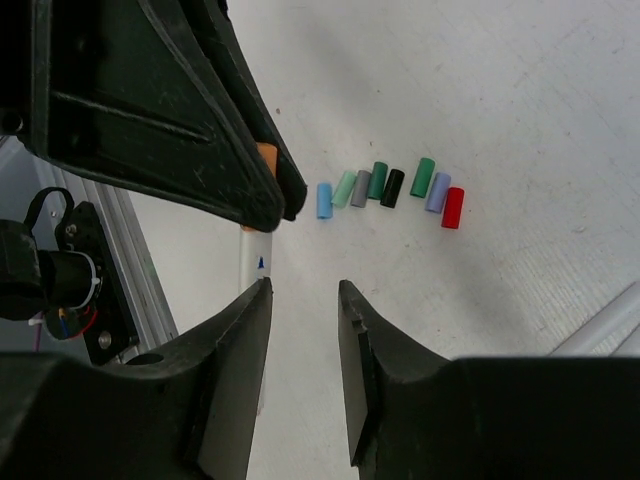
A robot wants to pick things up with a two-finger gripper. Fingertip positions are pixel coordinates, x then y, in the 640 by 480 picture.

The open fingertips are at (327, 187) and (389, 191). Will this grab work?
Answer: No

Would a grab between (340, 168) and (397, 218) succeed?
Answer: Yes

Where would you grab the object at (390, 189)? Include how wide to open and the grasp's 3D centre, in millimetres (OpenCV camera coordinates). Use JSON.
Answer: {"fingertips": [[358, 158], [364, 219]], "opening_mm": 54, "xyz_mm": [35, -49, 334]}

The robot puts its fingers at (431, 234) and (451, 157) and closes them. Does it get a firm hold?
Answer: Yes

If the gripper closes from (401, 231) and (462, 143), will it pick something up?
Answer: Yes

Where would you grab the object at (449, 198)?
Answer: [[427, 143], [455, 246]]

